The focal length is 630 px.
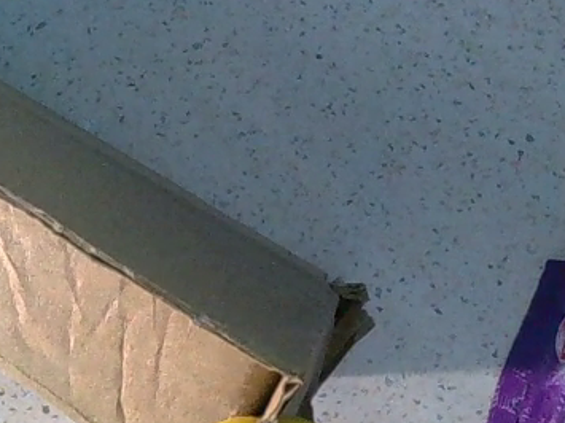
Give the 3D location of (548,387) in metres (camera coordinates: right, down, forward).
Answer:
(0.111, 0.073, 0.263)

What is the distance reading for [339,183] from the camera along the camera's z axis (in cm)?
30.2

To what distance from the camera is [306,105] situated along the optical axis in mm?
312

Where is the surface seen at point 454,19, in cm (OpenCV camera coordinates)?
(8.7, -9.8, 32.1)

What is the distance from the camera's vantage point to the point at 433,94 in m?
0.311

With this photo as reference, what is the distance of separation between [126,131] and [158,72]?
0.115ft

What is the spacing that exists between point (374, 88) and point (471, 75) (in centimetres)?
4.8

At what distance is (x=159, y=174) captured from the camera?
0.999 feet

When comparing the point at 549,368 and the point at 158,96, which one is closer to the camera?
the point at 549,368

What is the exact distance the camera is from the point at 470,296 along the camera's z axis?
0.288 meters

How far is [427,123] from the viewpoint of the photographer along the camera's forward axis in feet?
1.011

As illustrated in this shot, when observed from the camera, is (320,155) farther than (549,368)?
Yes

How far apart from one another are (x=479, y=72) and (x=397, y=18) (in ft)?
0.164

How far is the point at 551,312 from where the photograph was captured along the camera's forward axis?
0.275 meters

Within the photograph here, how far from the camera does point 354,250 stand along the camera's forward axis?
11.57 inches

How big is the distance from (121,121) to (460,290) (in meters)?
0.183

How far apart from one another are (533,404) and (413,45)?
0.585ft

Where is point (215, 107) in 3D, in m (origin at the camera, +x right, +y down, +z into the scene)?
(-0.034, -0.052, 0.312)

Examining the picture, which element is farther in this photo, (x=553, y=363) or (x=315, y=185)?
(x=315, y=185)

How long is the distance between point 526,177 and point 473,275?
55 millimetres

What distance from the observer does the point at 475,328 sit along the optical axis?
28.4 cm
